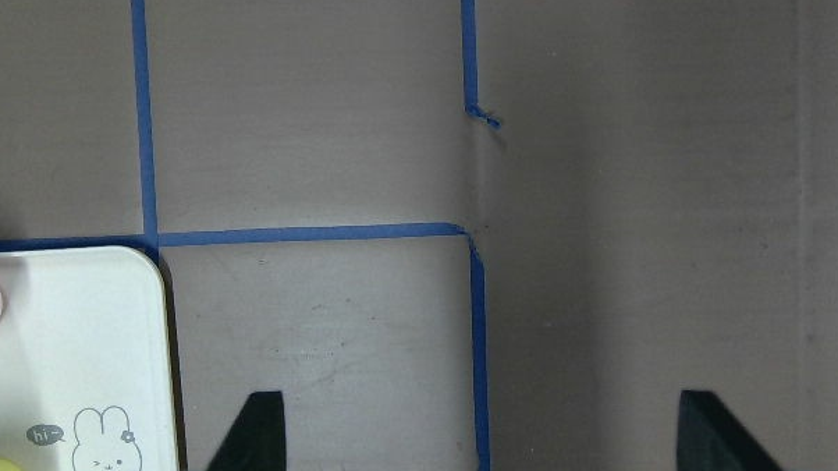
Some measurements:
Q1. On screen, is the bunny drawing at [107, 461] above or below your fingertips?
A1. Below

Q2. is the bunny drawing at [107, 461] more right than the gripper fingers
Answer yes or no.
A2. No

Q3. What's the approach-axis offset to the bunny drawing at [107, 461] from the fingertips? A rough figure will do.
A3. Approximately 30 cm

